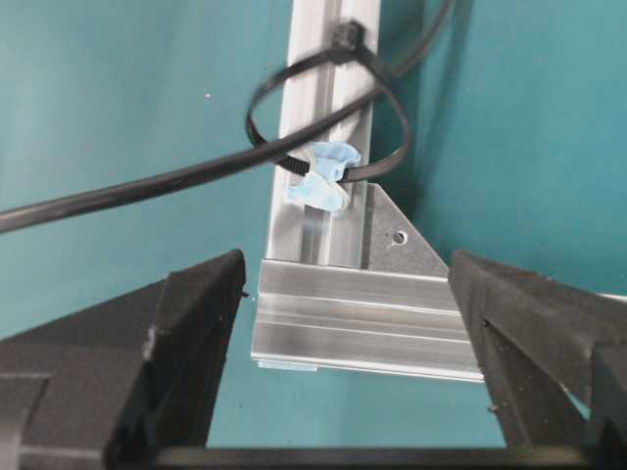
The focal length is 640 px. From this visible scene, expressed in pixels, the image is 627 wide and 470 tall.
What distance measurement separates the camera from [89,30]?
24.6cm

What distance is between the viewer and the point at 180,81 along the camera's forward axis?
0.793ft

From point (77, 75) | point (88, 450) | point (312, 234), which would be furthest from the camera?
point (77, 75)

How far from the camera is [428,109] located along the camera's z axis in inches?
9.57

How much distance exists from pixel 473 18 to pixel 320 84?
0.081 metres

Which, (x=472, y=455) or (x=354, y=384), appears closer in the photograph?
(x=472, y=455)

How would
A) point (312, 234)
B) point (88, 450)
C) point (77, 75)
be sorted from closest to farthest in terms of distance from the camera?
point (88, 450), point (312, 234), point (77, 75)

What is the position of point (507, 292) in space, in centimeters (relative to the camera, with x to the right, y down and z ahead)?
(3.6, 0.9, 11.4)

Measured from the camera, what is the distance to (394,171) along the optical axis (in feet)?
0.775

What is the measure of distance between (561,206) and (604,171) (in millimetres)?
22

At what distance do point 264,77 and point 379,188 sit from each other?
0.070 meters

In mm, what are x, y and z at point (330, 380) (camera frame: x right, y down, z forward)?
(7, 46, 217)

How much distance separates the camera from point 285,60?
0.803 feet

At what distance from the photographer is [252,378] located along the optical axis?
0.709 ft

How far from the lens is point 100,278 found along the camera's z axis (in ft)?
0.728

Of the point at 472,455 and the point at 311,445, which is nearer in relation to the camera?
the point at 472,455

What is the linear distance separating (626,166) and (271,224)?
13.8 centimetres

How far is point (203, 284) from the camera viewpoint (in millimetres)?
111

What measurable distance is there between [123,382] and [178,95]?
18.5cm

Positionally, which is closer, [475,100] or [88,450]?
[88,450]

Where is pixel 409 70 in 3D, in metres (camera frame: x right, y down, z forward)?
(0.039, -0.067, 0.247)

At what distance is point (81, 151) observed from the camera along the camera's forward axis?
234mm
